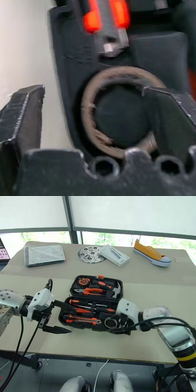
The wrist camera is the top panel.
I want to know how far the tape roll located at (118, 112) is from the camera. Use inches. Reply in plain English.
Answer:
From the lens, the tape roll located at (118, 112) is about 4.8 inches away.
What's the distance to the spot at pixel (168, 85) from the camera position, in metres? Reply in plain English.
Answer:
Along the camera's viewing axis, the spot at pixel (168, 85) is 0.124 metres out.
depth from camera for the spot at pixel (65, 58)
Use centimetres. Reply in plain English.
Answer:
The range from the camera to the spot at pixel (65, 58) is 12.2 centimetres.
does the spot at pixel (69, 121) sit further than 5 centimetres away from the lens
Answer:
Yes.
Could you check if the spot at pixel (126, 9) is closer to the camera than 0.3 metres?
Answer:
Yes.
